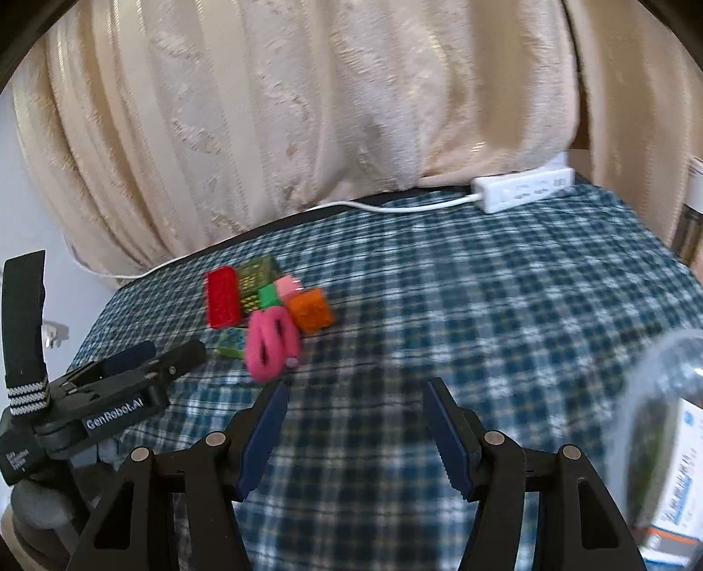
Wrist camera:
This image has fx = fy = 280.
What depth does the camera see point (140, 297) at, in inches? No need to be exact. Approximately 20 in.
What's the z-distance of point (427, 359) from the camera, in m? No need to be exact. About 0.20 m.
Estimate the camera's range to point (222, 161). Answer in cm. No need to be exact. 43 cm.
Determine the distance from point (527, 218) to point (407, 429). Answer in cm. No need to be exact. Close to 31 cm.
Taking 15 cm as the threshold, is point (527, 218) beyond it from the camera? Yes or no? yes
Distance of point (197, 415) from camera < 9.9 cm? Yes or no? no
